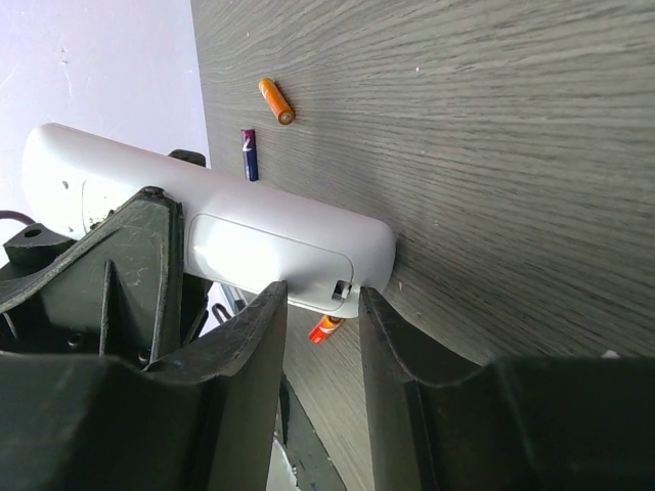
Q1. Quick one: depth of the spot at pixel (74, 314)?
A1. Roughly 160 millimeters.

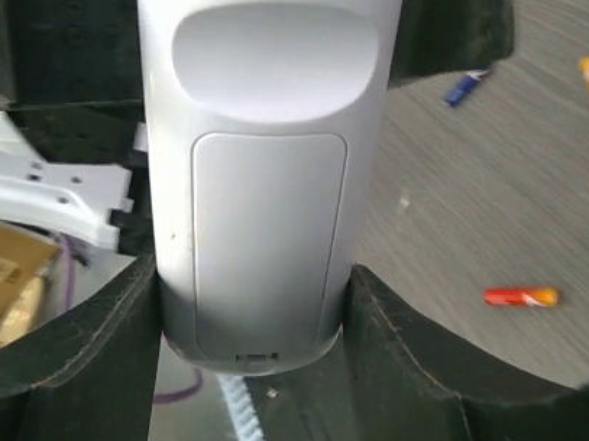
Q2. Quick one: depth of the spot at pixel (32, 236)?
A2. Roughly 817 millimeters.

